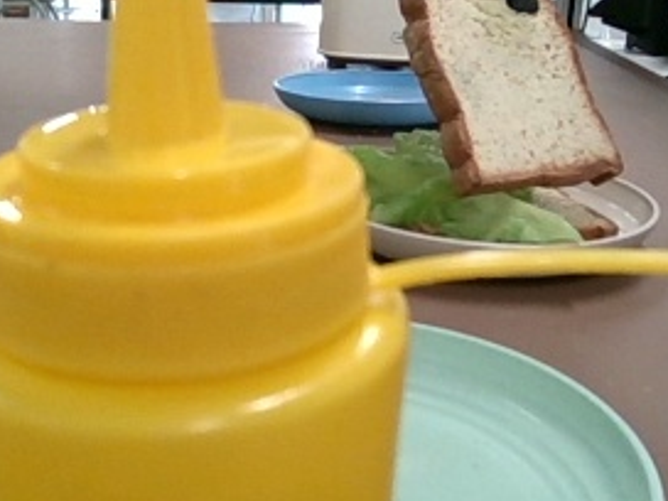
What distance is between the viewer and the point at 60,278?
7.2 cm

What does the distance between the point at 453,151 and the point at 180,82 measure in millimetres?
397

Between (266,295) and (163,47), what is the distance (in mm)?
23

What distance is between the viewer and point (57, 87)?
1019mm

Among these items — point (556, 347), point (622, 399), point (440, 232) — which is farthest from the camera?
point (440, 232)

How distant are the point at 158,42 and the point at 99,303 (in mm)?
23

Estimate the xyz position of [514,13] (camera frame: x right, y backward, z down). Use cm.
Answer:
(9.4, -50.0, -12.5)

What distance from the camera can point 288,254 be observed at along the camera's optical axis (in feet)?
0.248

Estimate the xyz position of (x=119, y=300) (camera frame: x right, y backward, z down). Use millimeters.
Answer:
(-16, -72, 4)

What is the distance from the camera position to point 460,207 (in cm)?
50.3

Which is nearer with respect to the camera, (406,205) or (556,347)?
(556,347)

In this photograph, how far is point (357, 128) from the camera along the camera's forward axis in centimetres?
84.8

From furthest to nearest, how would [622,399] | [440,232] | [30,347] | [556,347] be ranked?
[440,232] → [556,347] → [622,399] → [30,347]

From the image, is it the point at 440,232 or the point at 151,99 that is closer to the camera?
the point at 151,99

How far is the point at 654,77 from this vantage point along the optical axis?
1.193 metres

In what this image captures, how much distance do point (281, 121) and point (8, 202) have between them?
2.5cm

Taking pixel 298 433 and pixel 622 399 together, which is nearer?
pixel 298 433

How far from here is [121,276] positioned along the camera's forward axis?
0.072 m

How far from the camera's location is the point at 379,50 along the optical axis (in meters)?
1.153

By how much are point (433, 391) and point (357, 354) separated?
28.1cm

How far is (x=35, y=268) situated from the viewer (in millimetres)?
73

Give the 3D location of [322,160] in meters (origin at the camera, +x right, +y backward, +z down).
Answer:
(-0.001, -0.084, -0.008)

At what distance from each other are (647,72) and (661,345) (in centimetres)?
88.4
